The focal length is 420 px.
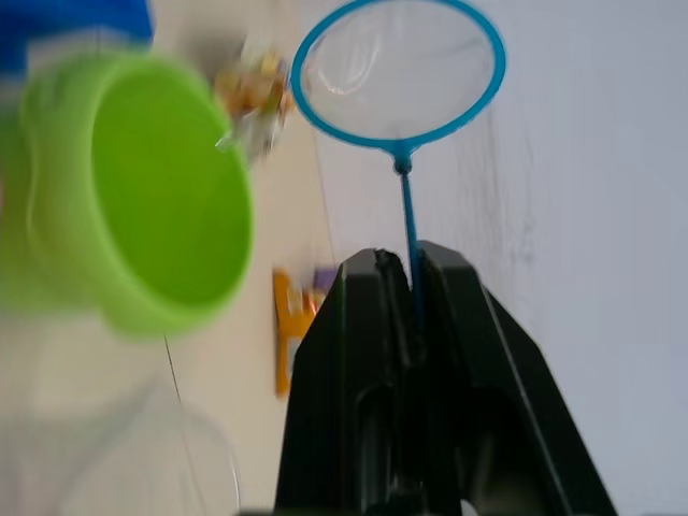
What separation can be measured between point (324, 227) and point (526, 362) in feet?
2.11

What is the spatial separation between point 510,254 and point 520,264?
2.2 cm

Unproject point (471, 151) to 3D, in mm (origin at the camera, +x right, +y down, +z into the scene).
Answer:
(197, -161, 651)

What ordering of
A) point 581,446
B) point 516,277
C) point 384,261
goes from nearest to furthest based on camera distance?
point 581,446 < point 384,261 < point 516,277

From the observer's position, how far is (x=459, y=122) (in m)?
0.15

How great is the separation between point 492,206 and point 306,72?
21.58 inches

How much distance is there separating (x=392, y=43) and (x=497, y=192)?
1.757 feet

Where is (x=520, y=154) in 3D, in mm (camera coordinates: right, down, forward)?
(257, -147, 610)

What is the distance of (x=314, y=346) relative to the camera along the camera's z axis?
6.6 cm

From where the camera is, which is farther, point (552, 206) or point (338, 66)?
point (552, 206)

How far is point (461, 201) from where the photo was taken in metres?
0.67

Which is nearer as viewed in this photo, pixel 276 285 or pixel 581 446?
pixel 581 446

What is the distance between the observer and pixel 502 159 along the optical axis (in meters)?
0.62

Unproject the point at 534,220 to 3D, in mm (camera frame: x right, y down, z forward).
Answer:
(283, -50, 622)

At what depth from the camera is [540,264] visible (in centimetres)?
63.0

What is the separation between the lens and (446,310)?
6.6cm

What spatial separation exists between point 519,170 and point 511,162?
17mm

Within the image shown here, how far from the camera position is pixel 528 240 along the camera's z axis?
62.8 centimetres

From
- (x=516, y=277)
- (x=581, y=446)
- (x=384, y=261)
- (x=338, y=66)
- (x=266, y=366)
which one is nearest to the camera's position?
(x=581, y=446)

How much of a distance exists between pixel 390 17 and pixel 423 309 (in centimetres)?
12.8

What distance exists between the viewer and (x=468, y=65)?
15.3 cm

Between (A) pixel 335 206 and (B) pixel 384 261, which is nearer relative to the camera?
(B) pixel 384 261

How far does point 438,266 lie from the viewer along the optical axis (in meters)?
0.07
